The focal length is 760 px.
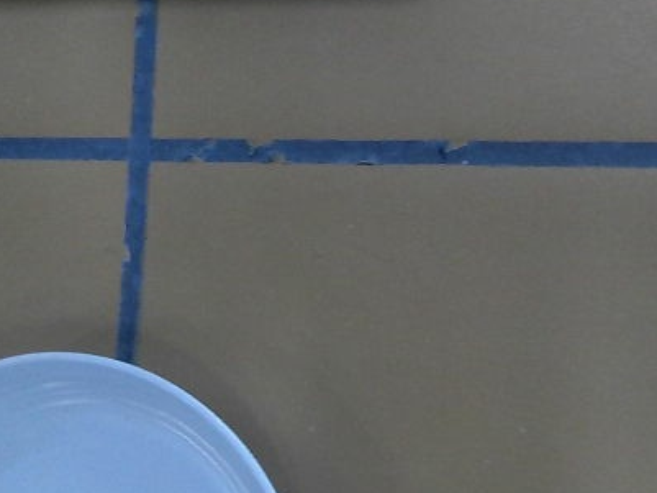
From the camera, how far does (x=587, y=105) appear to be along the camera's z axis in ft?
0.944

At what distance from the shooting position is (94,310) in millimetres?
328

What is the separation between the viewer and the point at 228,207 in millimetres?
318

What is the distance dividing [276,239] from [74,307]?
3.66 inches

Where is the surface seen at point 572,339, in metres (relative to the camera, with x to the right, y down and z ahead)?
(0.092, 0.035, 0.280)

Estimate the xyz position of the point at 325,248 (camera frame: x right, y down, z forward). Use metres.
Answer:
(-0.001, 0.001, 0.307)

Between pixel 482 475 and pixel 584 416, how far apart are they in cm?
4.5

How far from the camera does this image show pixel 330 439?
0.298 metres

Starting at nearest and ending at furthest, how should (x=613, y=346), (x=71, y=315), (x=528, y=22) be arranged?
(x=613, y=346) → (x=528, y=22) → (x=71, y=315)

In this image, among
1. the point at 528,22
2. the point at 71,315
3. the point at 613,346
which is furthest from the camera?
the point at 71,315

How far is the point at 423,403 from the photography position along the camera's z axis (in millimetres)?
291

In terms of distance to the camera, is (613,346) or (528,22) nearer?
(613,346)

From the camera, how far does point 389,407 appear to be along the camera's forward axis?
29.4 cm

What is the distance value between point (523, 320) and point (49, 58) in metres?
0.232

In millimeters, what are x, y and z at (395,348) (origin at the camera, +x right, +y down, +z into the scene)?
(26, 40, 296)

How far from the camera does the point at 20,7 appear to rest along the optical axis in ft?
1.154

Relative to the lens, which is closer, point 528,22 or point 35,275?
point 528,22

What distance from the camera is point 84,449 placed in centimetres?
31.9

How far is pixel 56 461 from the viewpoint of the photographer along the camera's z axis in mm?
322

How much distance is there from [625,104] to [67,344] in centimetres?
24.7

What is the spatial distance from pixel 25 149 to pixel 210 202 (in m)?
0.089

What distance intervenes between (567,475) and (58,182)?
9.58 inches

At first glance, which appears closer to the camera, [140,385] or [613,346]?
[613,346]
